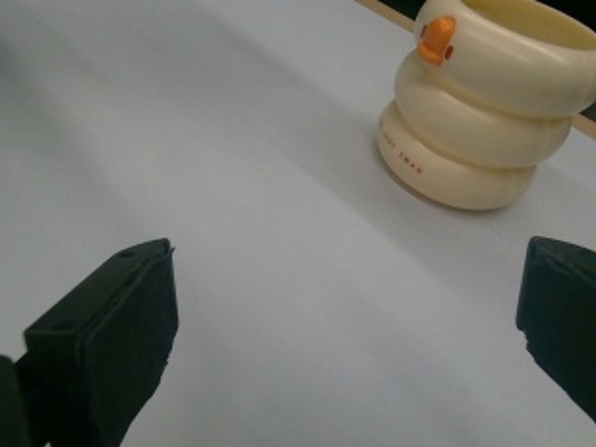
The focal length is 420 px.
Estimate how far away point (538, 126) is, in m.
0.212
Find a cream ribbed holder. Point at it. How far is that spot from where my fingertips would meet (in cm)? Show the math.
Where the fingertips would meet: at (344, 256), depth: about 11.2 cm
Cream ribbed holder: at (506, 70), depth: about 19.1 cm
Forward = object depth - fingertip depth = 19.1 - 11.2 = 7.9 cm
Right of the fingertips: about 8.0 cm
Down from the fingertips: about -8.0 cm
Straight-line distance = sqrt(forward^2 + right^2 + down^2) = sqrt(7.9^2 + 8.0^2 + (-8.0)^2) = 13.8 cm
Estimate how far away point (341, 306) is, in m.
0.190
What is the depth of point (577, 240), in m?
0.264
